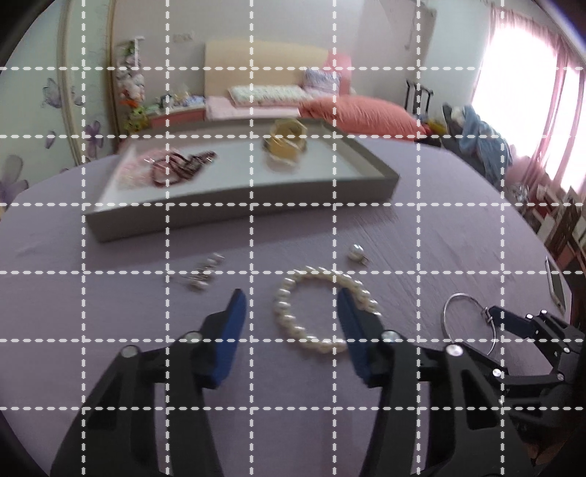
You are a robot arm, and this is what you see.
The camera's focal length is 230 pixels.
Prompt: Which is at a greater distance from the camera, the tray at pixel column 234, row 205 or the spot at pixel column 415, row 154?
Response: The spot at pixel column 415, row 154.

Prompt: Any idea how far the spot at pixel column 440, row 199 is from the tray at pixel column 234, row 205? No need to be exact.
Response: 12 inches.

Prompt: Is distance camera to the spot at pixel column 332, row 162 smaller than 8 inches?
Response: No.

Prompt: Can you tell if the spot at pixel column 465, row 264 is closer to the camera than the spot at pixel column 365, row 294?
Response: No.

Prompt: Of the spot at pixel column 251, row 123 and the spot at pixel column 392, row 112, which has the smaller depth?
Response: The spot at pixel column 251, row 123.

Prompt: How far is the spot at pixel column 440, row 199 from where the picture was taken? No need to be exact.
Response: 11 inches.

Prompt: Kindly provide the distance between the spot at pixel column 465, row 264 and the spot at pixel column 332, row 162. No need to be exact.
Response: 9 inches.

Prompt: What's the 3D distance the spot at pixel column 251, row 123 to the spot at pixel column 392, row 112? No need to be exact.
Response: 48 inches.

